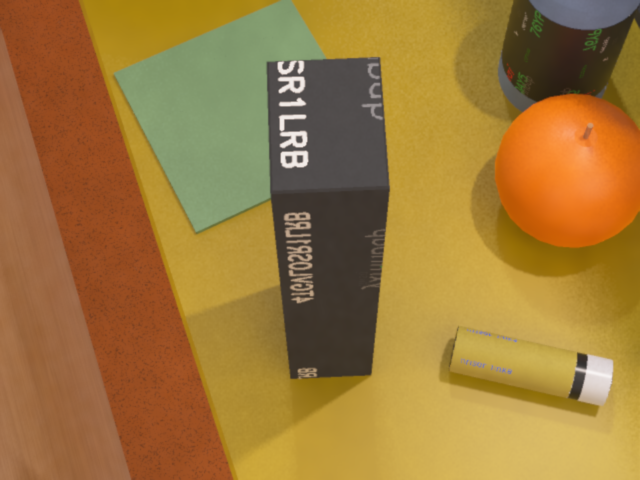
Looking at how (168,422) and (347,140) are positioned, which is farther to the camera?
(168,422)

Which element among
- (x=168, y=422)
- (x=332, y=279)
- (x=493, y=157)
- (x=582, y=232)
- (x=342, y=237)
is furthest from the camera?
(x=168, y=422)

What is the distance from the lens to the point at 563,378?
527mm

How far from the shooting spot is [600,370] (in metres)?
0.526

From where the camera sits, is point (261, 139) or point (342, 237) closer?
point (342, 237)

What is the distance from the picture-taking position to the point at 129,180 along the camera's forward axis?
1443 millimetres

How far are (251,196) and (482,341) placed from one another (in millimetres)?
134

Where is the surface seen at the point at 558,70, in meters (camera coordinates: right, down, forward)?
(0.111, -0.079, 0.558)

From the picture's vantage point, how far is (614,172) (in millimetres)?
521

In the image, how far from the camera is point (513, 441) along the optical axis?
0.535 metres

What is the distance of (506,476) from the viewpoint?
52.9cm

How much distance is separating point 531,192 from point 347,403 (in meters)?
0.125

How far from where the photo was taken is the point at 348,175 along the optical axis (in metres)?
0.372

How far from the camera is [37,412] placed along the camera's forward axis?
2.551ft

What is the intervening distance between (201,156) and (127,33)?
0.278 ft

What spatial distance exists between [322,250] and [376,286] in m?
0.041

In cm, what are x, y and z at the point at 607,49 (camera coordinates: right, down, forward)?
(13.1, -8.7, 54.6)
